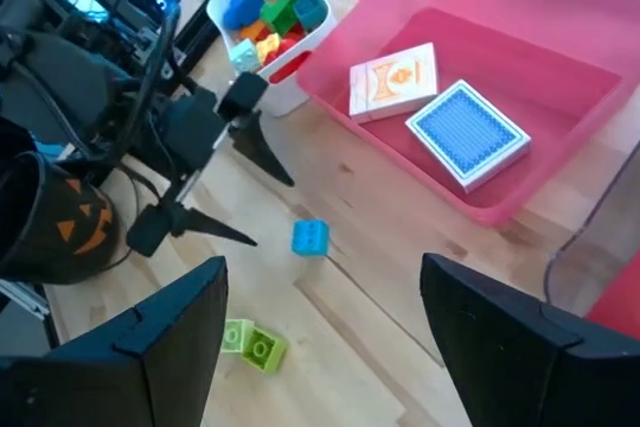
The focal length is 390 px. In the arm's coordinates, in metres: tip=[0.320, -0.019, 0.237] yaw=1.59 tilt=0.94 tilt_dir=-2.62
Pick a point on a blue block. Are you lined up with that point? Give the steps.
Blue block: at (312, 229)
Where the gripper would land, going straight down: (483, 346)
Error right in the picture: about -0.135 m
Error up in the picture: about 0.116 m
Picture right, in the arm's axes = (cos(yaw), sin(yaw)) = (cos(1.59), sin(1.59)) = (-0.019, 1.000)
Picture up, in the arm's axes = (-sin(yaw), cos(yaw)) = (-1.000, -0.019)
Move = error right * picture right + error up * picture up = -0.135 * (-0.019, 1.000) + 0.116 * (-1.000, -0.019) = (-0.113, -0.137) m
Target = tip + move = (0.320, -0.019) + (-0.113, -0.137) = (0.207, -0.156) m
Length of the move = sqrt((-0.113)^2 + (-0.137)^2) = 0.178 m
Lined up (within 0.02 m)? 0.178 >= 0.02, so no
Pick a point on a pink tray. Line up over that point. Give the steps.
Pink tray: at (554, 57)
Where the gripper would land, going straight down: (483, 346)
Error right in the picture: about 0.105 m
Error up in the picture: about 0.244 m
Picture right, in the arm's axes = (cos(yaw), sin(yaw)) = (cos(1.59), sin(1.59)) = (-0.019, 1.000)
Picture up, in the arm's axes = (-sin(yaw), cos(yaw)) = (-1.000, -0.019)
Move = error right * picture right + error up * picture up = 0.105 * (-0.019, 1.000) + 0.244 * (-1.000, -0.019) = (-0.246, 0.100) m
Target = tip + move = (0.320, -0.019) + (-0.246, 0.100) = (0.074, 0.081) m
Length of the move = sqrt((-0.246)^2 + 0.100^2) = 0.266 m
Lined up already (within 0.02 m)? 0.266 >= 0.02, so no
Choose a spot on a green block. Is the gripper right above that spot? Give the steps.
Green block: at (267, 345)
Where the gripper would land, going straight down: (483, 346)
Error right in the picture: about -0.187 m
Error up in the picture: about 0.007 m
Picture right, in the arm's axes = (cos(yaw), sin(yaw)) = (cos(1.59), sin(1.59)) = (-0.019, 1.000)
Picture up, in the arm's axes = (-sin(yaw), cos(yaw)) = (-1.000, -0.019)
Move = error right * picture right + error up * picture up = -0.187 * (-0.019, 1.000) + 0.007 * (-1.000, -0.019) = (-0.003, -0.187) m
Target = tip + move = (0.320, -0.019) + (-0.003, -0.187) = (0.317, -0.206) m
Length of the move = sqrt((-0.003)^2 + (-0.187)^2) = 0.187 m
Lined up (within 0.02 m)? 0.187 >= 0.02, so no
